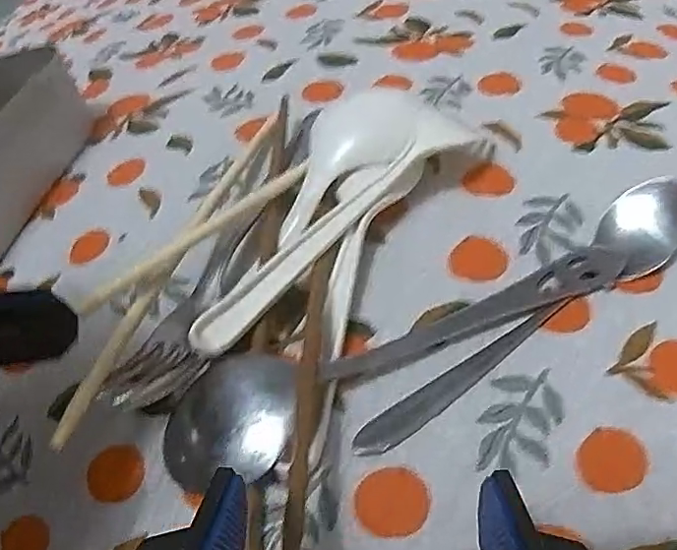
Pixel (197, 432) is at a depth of 6.9 inches.
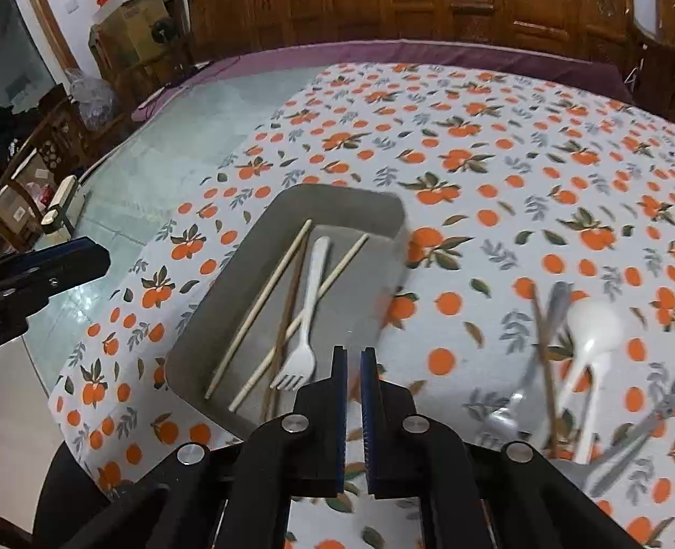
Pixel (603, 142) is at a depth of 12.7 inches.
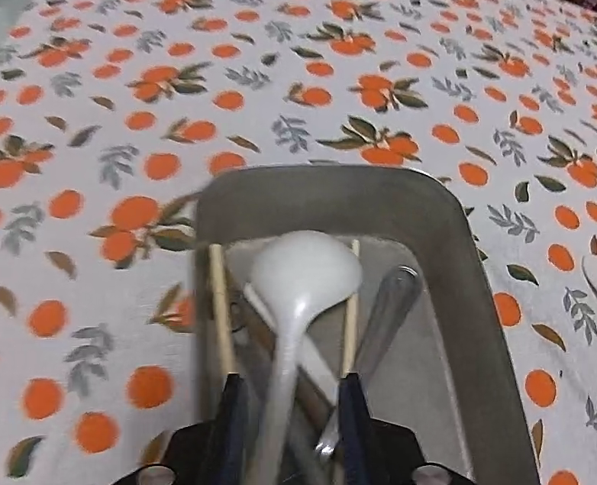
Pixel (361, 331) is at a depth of 8.9 inches.
